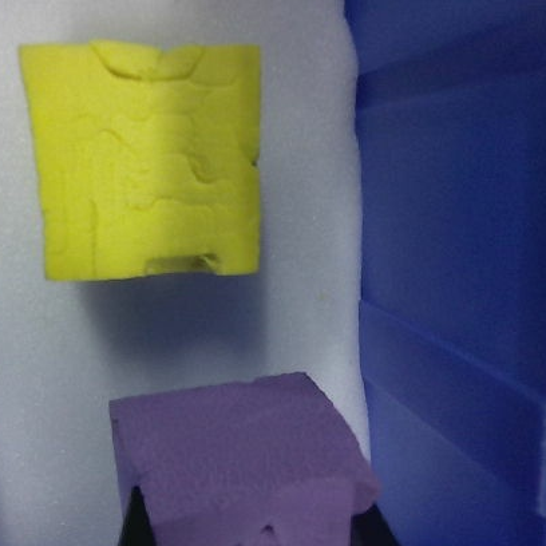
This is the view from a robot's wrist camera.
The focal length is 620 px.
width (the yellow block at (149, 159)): 5.8 cm
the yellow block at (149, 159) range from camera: 16.1 cm
